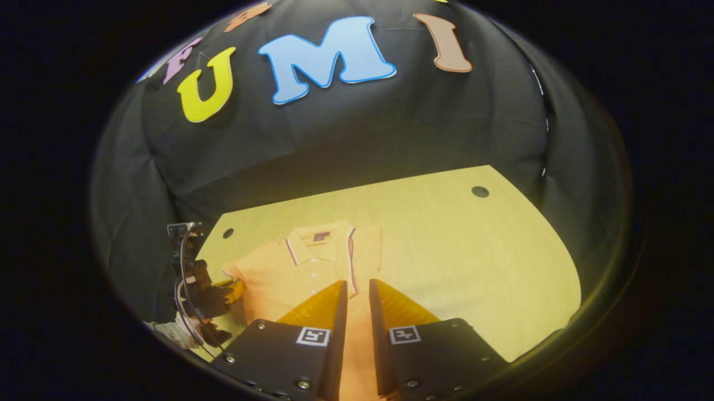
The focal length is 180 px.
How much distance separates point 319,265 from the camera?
14.31 inches

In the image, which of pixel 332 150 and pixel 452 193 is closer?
pixel 452 193

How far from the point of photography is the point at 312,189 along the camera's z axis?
604mm

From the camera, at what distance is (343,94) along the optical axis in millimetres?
403

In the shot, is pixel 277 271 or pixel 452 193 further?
pixel 452 193

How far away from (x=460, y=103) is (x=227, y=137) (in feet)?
2.532

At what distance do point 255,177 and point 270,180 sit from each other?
6.2 centimetres

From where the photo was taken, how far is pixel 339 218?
489mm

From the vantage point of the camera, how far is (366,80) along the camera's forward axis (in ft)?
1.228

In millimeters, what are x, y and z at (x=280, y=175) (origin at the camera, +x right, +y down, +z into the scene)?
(-264, -116, 562)

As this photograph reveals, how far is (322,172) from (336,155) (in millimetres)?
81

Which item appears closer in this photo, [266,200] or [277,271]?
[277,271]

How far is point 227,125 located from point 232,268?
516mm

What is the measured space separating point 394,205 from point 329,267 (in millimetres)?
255

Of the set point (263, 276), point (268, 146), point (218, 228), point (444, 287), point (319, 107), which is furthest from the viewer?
point (218, 228)

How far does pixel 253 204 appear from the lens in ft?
2.096

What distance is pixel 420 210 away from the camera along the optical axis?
444mm

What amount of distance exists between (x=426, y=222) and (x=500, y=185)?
1.038ft

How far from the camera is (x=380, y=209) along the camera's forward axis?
0.481 m

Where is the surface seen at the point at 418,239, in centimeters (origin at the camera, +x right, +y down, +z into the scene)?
(13.3, 8.6, 37.2)

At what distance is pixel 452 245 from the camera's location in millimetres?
333

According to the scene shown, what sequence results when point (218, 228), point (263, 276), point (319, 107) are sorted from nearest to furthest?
point (263, 276)
point (319, 107)
point (218, 228)

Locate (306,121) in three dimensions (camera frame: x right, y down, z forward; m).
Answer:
(-0.148, -0.274, 0.451)
